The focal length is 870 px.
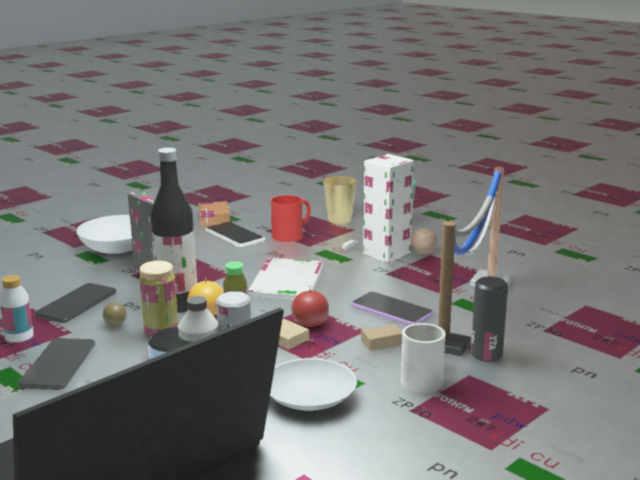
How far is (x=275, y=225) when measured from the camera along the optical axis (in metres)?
1.96

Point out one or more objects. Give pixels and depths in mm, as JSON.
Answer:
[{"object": "bottle", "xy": [174, 229], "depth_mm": 1562}, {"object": "phone", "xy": [235, 234], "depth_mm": 1986}]

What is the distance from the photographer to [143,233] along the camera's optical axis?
1745mm

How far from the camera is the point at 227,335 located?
1051 mm

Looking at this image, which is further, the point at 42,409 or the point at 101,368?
the point at 101,368

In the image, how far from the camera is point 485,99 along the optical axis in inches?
134.10

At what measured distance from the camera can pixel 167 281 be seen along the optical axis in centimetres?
148.7

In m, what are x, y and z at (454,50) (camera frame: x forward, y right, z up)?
(4.580, 0.704, 0.993)

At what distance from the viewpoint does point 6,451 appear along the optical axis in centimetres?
118.8

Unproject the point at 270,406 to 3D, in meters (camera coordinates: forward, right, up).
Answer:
(1.314, -0.074, -0.250)

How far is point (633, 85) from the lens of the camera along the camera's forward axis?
143.87 inches

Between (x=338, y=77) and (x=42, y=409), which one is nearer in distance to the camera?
(x=42, y=409)

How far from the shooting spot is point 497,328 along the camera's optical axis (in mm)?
1415

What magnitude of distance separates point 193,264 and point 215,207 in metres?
0.50

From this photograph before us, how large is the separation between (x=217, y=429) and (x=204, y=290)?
0.48m

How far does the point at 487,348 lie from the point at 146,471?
0.61 metres

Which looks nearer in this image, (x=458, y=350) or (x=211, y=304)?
(x=458, y=350)

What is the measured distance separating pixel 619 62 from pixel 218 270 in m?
3.04
